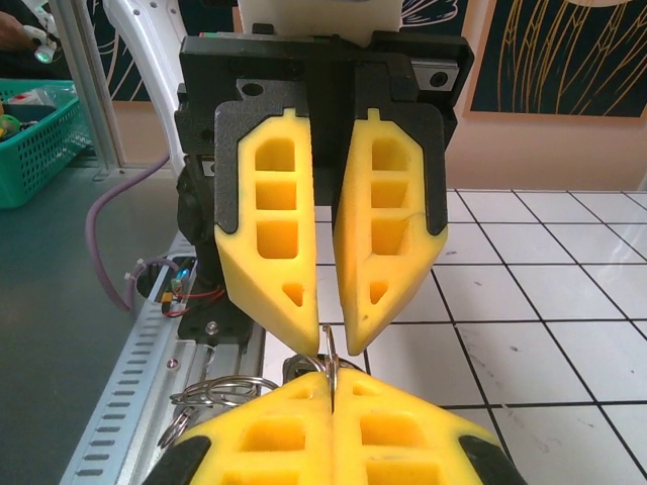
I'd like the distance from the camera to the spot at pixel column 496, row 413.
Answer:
340 mm
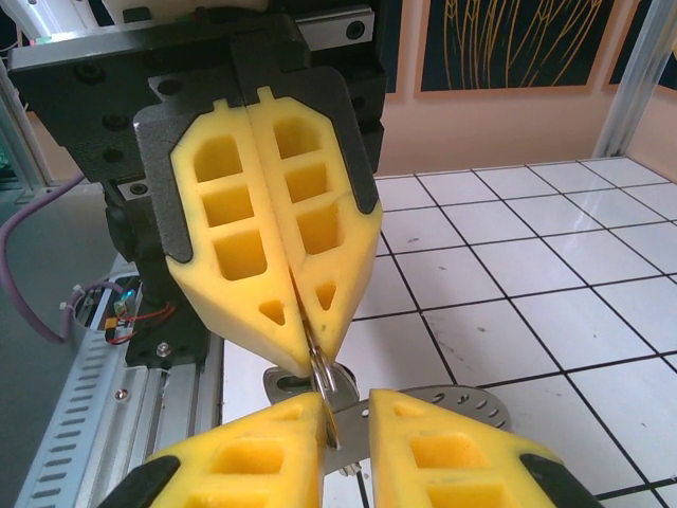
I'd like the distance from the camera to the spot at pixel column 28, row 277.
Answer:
474 mm
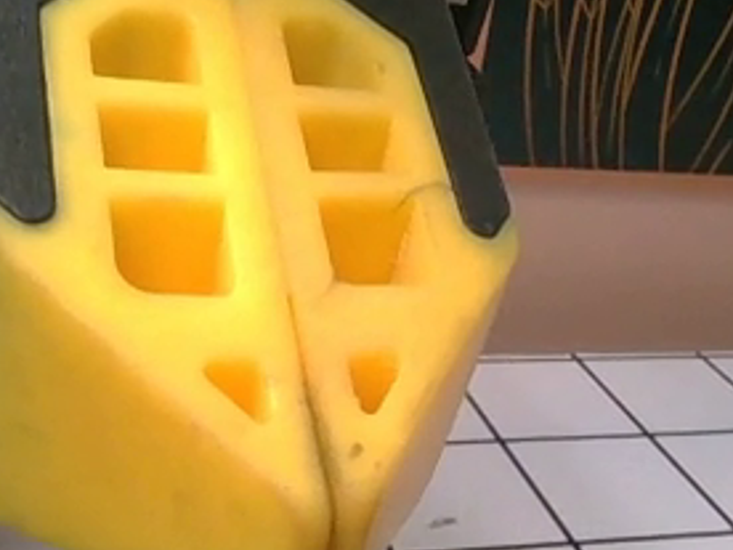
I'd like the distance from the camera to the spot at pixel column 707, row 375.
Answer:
755 mm
